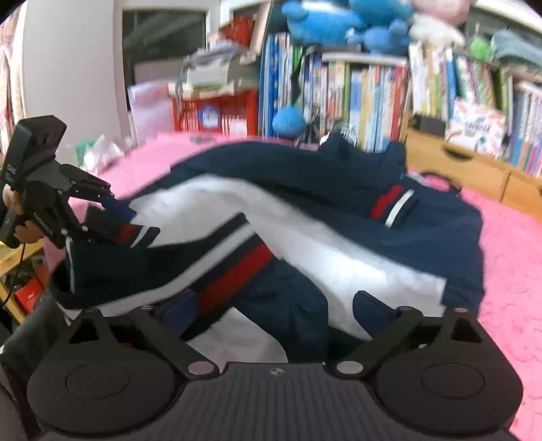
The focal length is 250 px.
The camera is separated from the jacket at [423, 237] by 10 inches.
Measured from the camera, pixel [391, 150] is 16 inches away.
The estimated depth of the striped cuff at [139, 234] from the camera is 10 inches.
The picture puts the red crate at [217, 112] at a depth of 26 inches.
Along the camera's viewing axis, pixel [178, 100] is 27 inches out.
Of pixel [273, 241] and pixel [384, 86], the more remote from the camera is pixel [384, 86].
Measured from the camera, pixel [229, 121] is 26 inches away.
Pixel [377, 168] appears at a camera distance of 15 inches.
